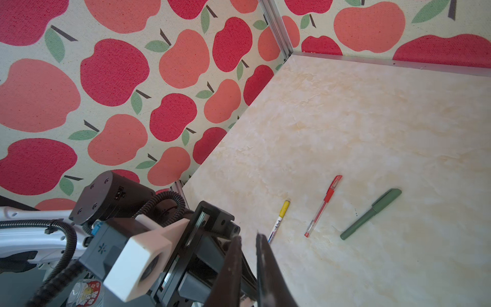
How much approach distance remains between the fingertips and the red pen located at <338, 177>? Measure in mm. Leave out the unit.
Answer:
265
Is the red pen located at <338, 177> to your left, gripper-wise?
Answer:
no
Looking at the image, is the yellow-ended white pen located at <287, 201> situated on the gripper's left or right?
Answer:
right
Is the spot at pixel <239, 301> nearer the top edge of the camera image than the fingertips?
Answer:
no
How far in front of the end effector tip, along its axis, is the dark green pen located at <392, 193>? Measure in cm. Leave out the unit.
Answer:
19.6
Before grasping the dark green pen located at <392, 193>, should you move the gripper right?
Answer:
yes
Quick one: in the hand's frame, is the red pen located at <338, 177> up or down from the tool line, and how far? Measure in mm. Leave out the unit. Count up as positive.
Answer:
-145
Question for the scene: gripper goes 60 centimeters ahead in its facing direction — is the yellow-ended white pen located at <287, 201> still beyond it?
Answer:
no
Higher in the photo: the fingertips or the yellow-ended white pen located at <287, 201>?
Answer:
the yellow-ended white pen located at <287, 201>
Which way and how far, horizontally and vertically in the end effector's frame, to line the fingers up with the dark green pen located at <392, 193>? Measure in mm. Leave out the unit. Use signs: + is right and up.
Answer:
(277, -131)
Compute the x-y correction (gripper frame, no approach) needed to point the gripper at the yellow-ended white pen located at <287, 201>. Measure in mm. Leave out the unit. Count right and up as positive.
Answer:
(100, -217)
